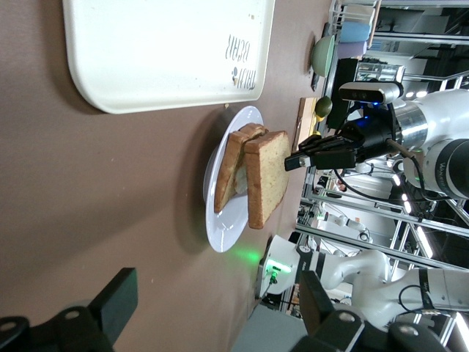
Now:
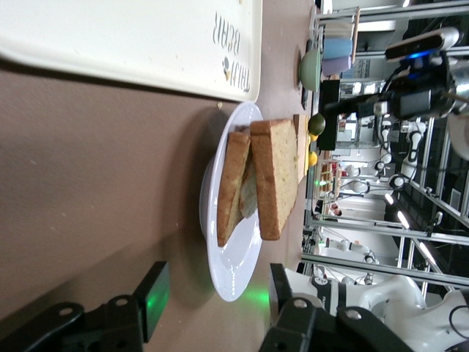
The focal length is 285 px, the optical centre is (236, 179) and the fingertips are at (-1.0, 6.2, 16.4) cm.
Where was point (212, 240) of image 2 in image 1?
[210, 208]
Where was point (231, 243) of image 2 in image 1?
[225, 211]
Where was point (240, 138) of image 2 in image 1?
[237, 139]
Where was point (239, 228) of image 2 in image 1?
[232, 201]
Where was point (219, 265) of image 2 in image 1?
[214, 226]
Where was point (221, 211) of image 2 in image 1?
[219, 188]
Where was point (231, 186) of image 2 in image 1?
[228, 171]
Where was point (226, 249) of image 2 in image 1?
[221, 215]
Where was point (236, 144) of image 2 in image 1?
[233, 142]
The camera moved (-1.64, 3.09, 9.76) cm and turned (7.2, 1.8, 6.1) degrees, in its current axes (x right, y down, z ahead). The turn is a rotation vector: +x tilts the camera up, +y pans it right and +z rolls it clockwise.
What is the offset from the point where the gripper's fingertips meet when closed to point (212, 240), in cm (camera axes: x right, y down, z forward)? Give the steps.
Match in image 1: (210, 208)
Lens distortion: small
With the camera's turn undone = (210, 208) rotated by (-7.2, -1.8, -6.1) degrees = (206, 248)
Disparity in y = 248 - 240 = 8 px, too small to triangulate
Estimated depth ~ 23.3 cm
Right of the camera = (x - centre x) * depth / focal length = (212 - 236) * 23.3 / 285 = -2.0 cm
Down from the camera = (y - centre y) * depth / focal length = (240 - 179) * 23.3 / 285 = 5.0 cm
Offset = (right, down, depth) - fingertips = (-2.0, 5.0, 23.3) - (-1.0, 6.2, 16.4) = (-1.0, -1.2, 6.9) cm
Would the fingertips close on that exact spot? no
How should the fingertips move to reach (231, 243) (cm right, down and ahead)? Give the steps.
Match in image 1: (225, 211)
Lens distortion: small
With the camera's turn undone = (225, 211) rotated by (-7.2, -1.8, -6.1) degrees = (221, 250)
Disparity in x = 221 - 231 = -10 px
Pixels from centre = 221 - 236 = -15 px
Depth = (focal length * move right - pixels from centre * move ahead) / disparity = (285 * (-1.64) - (-15) * 9.76) / (-10) = (-467.4 - (-146.4)) / (-10) = -321 / (-10) = 32.1 cm
Right of the camera = (x - centre x) * depth / focal length = (231 - 236) * 32.1 / 285 = -0.6 cm
Down from the camera = (y - centre y) * depth / focal length = (243 - 179) * 32.1 / 285 = 7.2 cm
Offset = (right, down, depth) - fingertips = (-0.6, 7.2, 32.1) - (-1.0, 6.2, 16.4) = (0.4, 1.0, 15.7) cm
Would the fingertips close on that exact spot? no
